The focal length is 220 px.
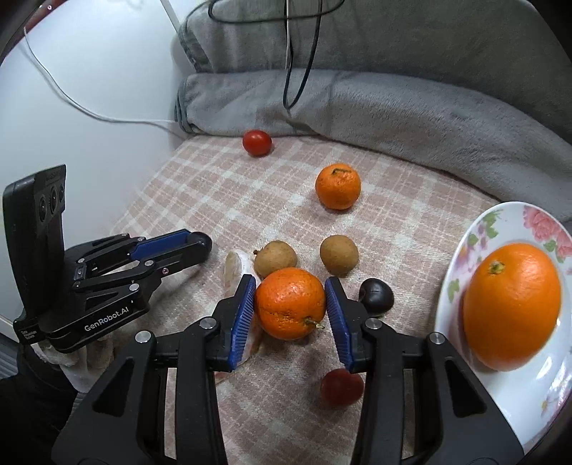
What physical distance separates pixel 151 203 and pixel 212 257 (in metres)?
0.156

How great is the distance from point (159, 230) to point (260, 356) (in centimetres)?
18.2

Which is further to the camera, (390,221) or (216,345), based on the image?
(390,221)

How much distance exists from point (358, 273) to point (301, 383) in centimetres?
8.5

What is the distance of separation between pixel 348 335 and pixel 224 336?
4.7cm

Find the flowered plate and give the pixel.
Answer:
[500,222]

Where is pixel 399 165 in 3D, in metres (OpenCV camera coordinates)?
(0.107, -0.058, 0.185)

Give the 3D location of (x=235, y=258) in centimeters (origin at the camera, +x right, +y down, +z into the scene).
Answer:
(-3.9, 2.4, 15.9)

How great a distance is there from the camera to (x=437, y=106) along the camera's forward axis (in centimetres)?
13.2

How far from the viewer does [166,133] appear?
329mm

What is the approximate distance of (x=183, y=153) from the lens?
0.311 meters

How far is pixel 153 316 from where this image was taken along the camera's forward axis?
0.165m

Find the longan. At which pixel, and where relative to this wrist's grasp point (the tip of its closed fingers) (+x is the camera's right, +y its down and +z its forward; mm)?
(275, 258), offset (-9, -16, 14)

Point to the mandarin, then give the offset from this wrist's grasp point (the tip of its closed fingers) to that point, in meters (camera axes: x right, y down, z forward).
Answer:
[290,309], offset (0.000, 0.005, -0.025)

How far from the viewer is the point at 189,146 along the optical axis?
0.321 m

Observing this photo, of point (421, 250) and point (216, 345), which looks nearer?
point (216, 345)

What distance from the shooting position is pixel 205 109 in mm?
289

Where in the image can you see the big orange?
[511, 308]

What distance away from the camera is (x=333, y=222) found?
173 millimetres

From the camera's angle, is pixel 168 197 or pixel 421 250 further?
pixel 168 197

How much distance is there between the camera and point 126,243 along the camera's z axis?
0.516 ft
